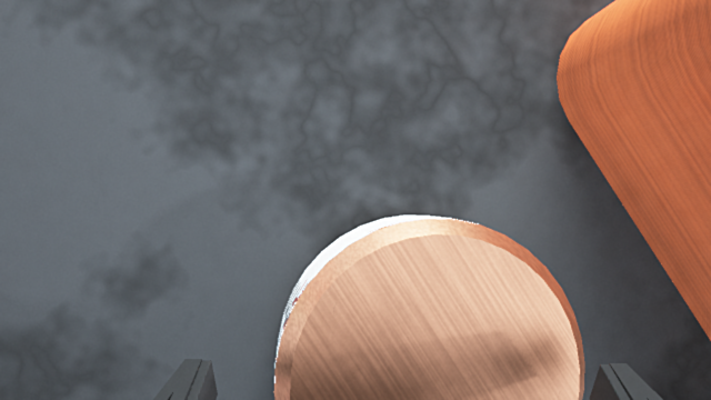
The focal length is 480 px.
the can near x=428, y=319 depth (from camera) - 0.124 meters
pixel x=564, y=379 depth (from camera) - 0.129 meters
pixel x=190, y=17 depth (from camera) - 0.152 meters
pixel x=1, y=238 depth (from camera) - 0.145 meters
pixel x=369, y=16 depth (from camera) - 0.159 meters
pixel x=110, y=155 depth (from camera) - 0.149 meters
